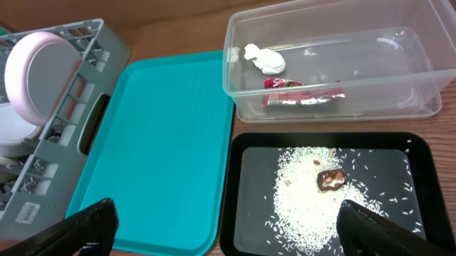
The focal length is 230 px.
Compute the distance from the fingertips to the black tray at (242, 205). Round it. 29 cm.
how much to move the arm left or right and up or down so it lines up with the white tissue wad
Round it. 7 cm to the right, 1 cm up.
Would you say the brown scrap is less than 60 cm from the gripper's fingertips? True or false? True.
